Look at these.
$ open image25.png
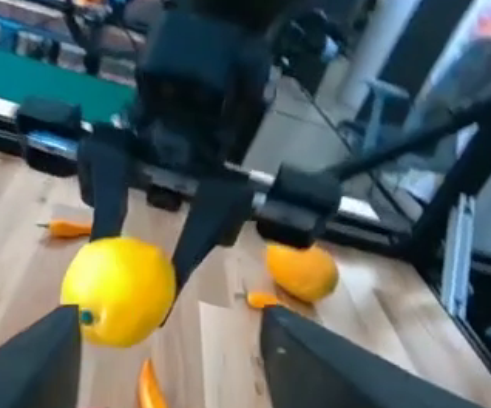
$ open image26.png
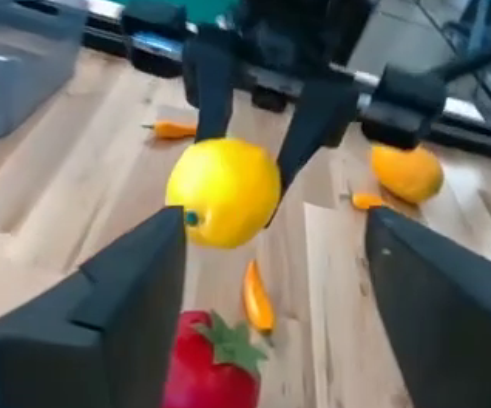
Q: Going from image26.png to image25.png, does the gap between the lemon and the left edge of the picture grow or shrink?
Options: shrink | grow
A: shrink
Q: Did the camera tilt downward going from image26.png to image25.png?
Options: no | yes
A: no
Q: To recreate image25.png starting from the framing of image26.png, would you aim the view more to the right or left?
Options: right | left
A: right
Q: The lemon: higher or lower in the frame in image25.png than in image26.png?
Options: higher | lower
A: lower
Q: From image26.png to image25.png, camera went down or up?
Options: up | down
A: up
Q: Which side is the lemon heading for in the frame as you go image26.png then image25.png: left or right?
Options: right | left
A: left
